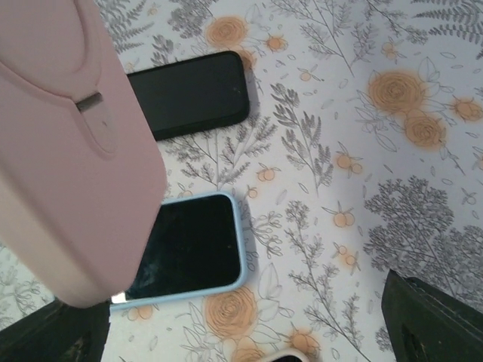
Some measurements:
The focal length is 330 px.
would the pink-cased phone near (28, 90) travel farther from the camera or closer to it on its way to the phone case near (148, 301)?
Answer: Farther.
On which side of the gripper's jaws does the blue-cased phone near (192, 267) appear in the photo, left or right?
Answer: Left.
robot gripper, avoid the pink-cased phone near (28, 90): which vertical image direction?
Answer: Down.
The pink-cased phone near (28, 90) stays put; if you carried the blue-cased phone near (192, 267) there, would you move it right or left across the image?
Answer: Left.
